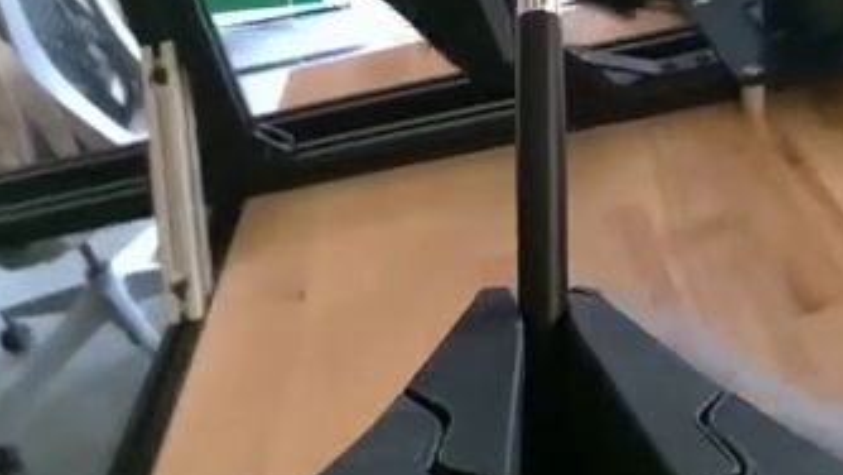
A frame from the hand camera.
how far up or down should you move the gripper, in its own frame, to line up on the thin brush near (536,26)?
Up: 3.8 cm.

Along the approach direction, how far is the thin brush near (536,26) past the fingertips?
0.6 cm.

